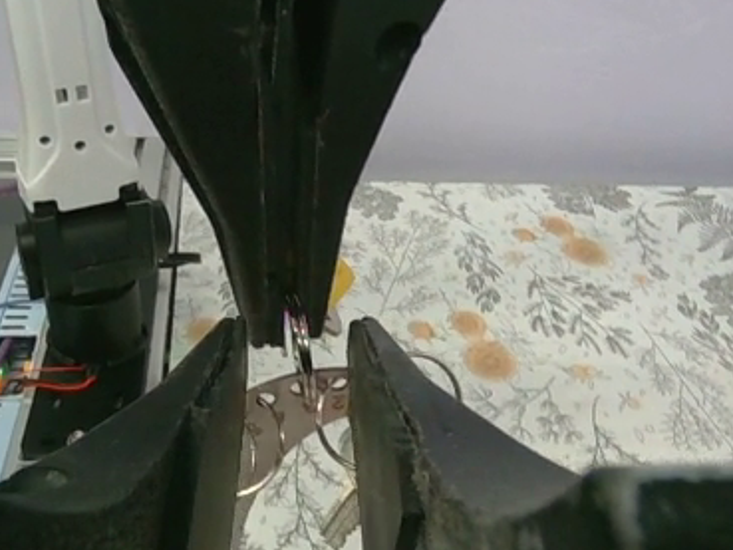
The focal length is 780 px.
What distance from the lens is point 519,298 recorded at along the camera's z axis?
25.36 inches

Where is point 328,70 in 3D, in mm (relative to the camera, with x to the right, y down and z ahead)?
(-6, -30, 113)

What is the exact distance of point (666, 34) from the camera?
783mm

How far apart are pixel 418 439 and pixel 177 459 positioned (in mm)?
26

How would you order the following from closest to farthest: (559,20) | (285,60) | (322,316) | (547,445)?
1. (285,60)
2. (322,316)
3. (547,445)
4. (559,20)

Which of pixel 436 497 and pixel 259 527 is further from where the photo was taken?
pixel 259 527

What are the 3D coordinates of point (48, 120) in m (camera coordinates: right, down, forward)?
(-0.166, -0.081, 0.391)

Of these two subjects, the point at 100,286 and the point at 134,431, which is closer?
the point at 134,431

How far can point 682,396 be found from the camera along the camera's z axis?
580mm

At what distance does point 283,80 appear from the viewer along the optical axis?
11.7 centimetres

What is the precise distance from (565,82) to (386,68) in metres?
0.731

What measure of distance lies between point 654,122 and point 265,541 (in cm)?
62.7

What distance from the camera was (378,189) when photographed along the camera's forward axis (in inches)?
29.50

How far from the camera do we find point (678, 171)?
0.892 meters

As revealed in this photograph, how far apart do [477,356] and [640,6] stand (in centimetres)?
40.8

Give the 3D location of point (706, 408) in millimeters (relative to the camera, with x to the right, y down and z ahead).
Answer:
(239, 93, 572)

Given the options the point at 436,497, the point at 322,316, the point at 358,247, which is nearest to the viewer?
the point at 436,497

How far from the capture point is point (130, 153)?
0.428 m

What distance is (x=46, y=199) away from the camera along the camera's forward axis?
41.7cm

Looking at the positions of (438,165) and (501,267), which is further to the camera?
(438,165)

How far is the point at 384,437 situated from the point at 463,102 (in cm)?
73.3

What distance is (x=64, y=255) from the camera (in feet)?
1.413

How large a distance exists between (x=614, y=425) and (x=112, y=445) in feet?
1.678
